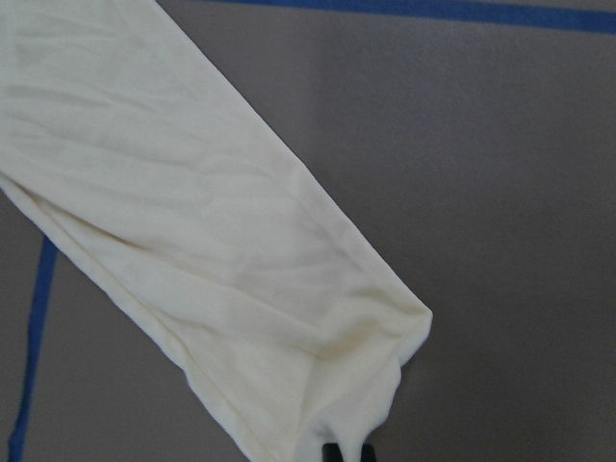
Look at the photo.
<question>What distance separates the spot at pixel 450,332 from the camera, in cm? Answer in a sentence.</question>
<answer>Looking through the camera, the spot at pixel 450,332 is about 20.9 cm away.</answer>
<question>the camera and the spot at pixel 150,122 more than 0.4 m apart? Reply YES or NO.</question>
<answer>NO</answer>
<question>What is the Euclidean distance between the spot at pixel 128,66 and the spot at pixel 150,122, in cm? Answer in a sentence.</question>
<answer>A string stretched from the spot at pixel 128,66 to the spot at pixel 150,122 would measure 3.4 cm.</answer>
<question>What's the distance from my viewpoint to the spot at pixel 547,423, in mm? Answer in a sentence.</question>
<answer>The camera sees the spot at pixel 547,423 at a depth of 201 mm.</answer>
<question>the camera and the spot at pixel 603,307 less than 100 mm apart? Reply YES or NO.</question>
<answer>NO</answer>
